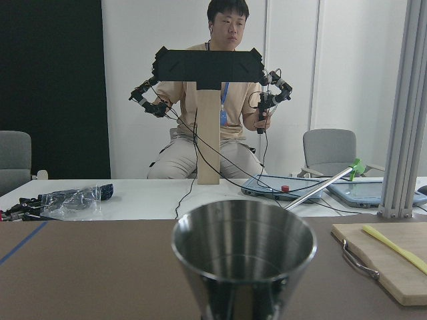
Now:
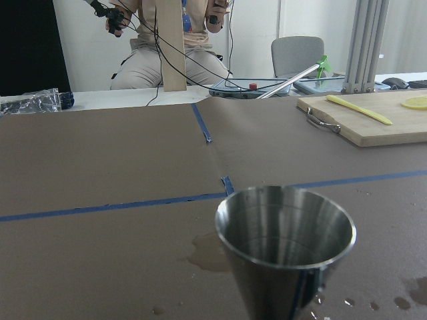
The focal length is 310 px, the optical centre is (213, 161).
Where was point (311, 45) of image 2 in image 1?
[343, 137]
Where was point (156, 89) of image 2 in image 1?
[190, 182]
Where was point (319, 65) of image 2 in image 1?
[352, 168]
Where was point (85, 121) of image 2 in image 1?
[122, 236]
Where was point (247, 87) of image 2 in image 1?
[279, 189]
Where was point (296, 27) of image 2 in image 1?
[328, 119]
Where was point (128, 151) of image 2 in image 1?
[160, 285]
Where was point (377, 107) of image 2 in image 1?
[418, 247]
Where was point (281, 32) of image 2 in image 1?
[313, 122]
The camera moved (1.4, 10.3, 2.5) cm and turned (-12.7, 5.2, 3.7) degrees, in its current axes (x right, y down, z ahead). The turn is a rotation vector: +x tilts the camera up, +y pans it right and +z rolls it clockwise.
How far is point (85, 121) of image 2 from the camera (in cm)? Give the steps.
Match in image 1: (122, 236)
Lens distortion: small
Without the rotation = (122, 236) rotated by (12.7, -5.2, -3.7) degrees = (97, 174)
Disparity in y = 174 - 121 = 53 px
Pixels from centre = 174 - 161 = 13 px
Depth = (focal length * move down - pixels from centre * move ahead) / disparity = (310 * 10.3 - 13 * 2.5) / 53 = (3193 - 32.5) / 53 = 3160.5 / 53 = 59.6 cm
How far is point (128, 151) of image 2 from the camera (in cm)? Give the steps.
Match in image 1: (160, 285)
Lens distortion: small
Without the rotation = (160, 285) rotated by (12.7, -5.2, -3.7) degrees = (140, 216)
Disparity in y = 216 - 151 = 65 px
Pixels from centre = 216 - 161 = 55 px
Depth = (focal length * move down - pixels from centre * move ahead) / disparity = (310 * 10.3 - 55 * 2.5) / 65 = (3193 - 137.5) / 65 = 3055.5 / 65 = 47.0 cm
